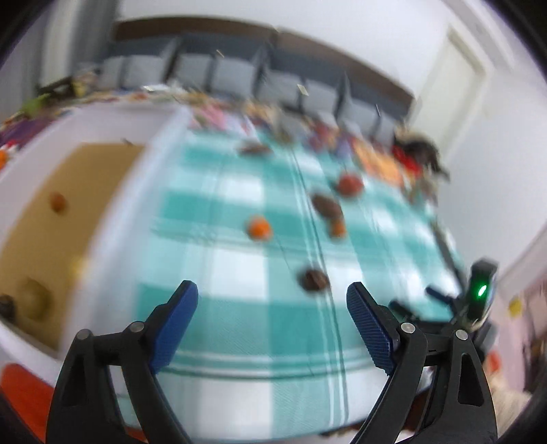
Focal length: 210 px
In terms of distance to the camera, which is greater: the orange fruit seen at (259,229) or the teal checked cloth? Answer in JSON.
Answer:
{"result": "orange fruit"}
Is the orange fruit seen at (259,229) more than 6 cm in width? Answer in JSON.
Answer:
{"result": false}
